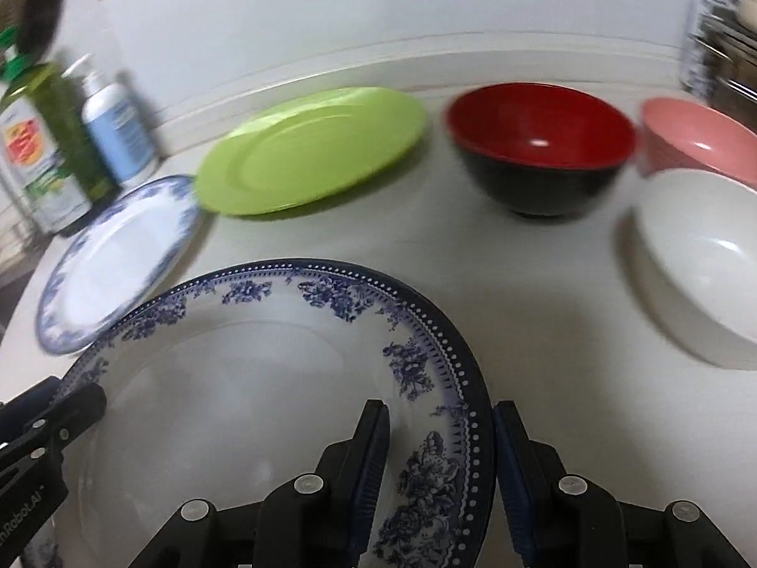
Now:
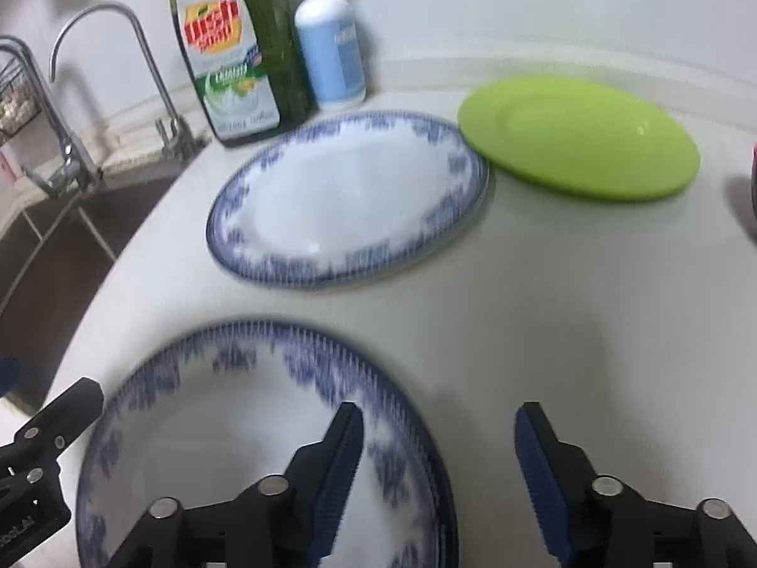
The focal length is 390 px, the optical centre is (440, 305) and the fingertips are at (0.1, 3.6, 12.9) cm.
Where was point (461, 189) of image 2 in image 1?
[179, 241]
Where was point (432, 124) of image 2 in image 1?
[182, 183]
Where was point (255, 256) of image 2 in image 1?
[58, 333]
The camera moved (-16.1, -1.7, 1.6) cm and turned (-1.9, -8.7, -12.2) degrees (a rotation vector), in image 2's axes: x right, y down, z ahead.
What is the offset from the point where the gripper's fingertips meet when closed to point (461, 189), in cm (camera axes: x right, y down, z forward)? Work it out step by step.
In image 1: (179, 241)
Lens distortion: too large to triangulate
Depth by eye ≈ 25.6 cm
Right of the camera ≈ 1.4 cm
Down from the camera ≈ -7.9 cm
Offset = (right, down, depth) − fingertips = (1.4, -7.9, 25.6) − (0.1, 3.6, 12.9) = (1.3, -11.5, 12.7) cm
Would the fingertips close on that exact spot? no
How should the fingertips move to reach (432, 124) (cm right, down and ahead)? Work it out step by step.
In image 1: (182, 183)
Lens distortion: too large to triangulate
Depth by eye ≈ 31.4 cm
Right of the camera ≈ -0.7 cm
Down from the camera ≈ -15.8 cm
Offset = (right, down, depth) − fingertips = (-0.7, -15.8, 31.4) − (0.1, 3.6, 12.9) = (-0.8, -19.4, 18.5) cm
Would the fingertips close on that exact spot? no
